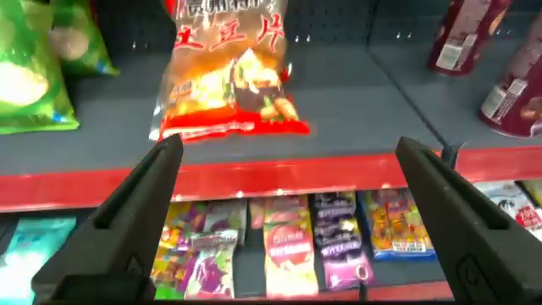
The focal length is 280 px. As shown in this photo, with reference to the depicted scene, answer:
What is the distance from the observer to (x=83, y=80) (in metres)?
0.445

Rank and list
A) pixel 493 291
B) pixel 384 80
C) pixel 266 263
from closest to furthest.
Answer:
pixel 493 291 < pixel 384 80 < pixel 266 263

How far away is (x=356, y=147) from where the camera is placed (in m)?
0.311

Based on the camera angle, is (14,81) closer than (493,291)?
No

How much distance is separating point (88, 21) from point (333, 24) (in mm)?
401

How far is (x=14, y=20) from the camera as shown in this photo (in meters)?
0.323

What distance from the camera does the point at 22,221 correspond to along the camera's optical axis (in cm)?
69.7

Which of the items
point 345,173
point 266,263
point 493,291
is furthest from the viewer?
point 266,263

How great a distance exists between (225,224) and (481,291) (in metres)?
0.650

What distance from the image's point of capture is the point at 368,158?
0.999 ft

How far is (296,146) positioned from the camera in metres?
0.312

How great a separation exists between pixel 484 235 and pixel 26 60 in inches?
17.79

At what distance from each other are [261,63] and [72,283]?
28.5 centimetres

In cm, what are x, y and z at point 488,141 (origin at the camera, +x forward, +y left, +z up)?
(31.5, -24.9, 2.1)

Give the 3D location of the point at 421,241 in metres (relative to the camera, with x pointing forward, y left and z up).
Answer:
(0.643, -0.351, -0.189)

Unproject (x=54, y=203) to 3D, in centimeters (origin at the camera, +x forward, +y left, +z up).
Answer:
(31.1, 24.0, -4.8)

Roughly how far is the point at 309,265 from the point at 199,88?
1.538ft

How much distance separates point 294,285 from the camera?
601 millimetres

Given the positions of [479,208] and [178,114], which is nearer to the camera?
[479,208]

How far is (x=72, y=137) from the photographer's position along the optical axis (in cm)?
34.4

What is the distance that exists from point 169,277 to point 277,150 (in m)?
0.456

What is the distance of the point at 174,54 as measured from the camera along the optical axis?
0.340 m

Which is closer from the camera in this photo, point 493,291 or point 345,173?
point 493,291
